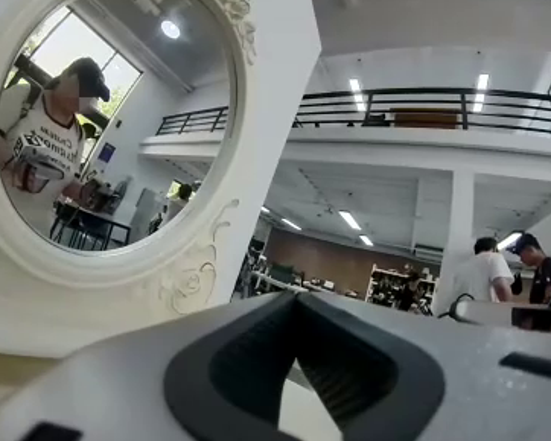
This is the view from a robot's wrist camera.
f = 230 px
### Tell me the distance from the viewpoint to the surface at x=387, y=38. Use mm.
2931 mm

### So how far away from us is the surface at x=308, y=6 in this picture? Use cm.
69.7 cm

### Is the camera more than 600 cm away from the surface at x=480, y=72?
No

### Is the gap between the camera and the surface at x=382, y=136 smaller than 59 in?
No

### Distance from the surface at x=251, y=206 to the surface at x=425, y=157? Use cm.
229.8 cm

